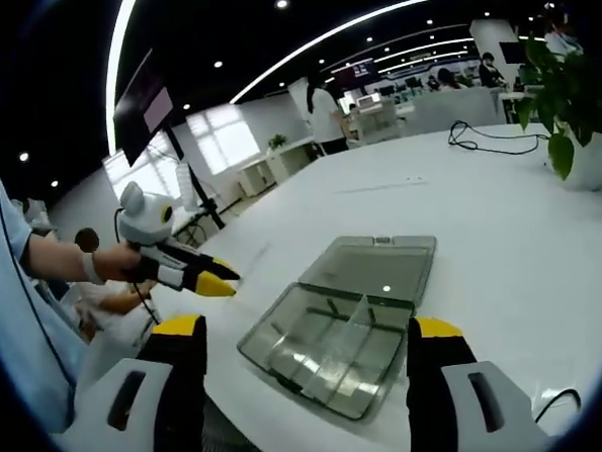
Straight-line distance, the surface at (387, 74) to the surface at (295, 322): six hundred sixty-six centimetres.
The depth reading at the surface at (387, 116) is two hundred three centimetres.
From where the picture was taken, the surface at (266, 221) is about sixty-seven centimetres away.
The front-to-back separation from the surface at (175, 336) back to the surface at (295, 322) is nineteen centimetres.
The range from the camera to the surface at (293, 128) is five hundred seventy-eight centimetres.
